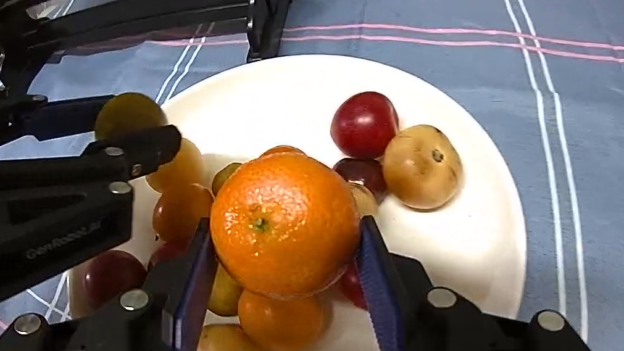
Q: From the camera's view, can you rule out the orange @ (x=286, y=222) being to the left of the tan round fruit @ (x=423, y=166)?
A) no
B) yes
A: A) no
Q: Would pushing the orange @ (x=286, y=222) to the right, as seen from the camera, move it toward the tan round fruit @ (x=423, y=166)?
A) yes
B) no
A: A) yes
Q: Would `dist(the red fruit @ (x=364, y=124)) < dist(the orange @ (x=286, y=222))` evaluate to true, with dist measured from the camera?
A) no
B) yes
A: A) no
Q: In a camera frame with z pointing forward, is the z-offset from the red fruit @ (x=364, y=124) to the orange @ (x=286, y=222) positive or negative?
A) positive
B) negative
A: B) negative
